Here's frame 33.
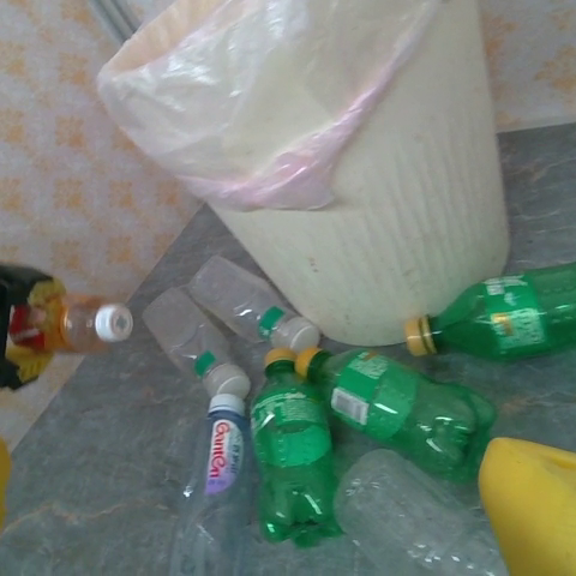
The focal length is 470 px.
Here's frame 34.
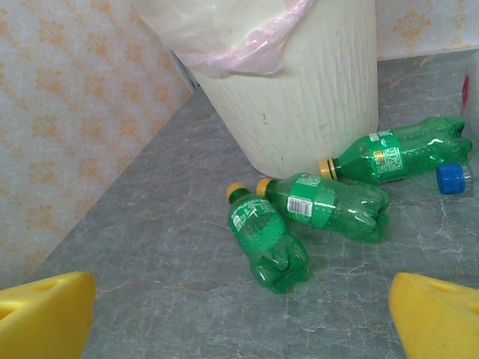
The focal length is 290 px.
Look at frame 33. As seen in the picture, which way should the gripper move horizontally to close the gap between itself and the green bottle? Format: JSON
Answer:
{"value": "right"}
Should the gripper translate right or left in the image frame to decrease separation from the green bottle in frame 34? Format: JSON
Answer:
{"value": "right"}
